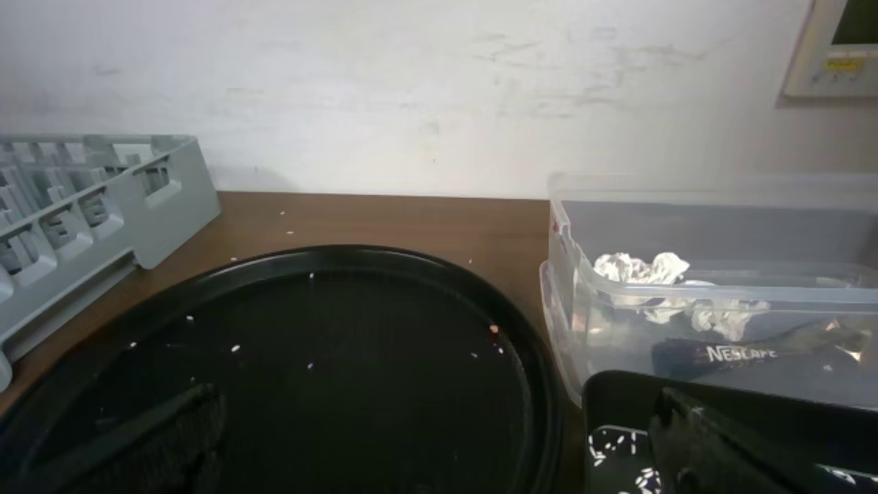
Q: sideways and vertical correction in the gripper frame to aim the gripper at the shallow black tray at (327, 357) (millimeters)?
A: left 86 mm, down 154 mm
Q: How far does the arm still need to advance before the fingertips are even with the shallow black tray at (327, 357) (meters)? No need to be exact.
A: about 0.21 m
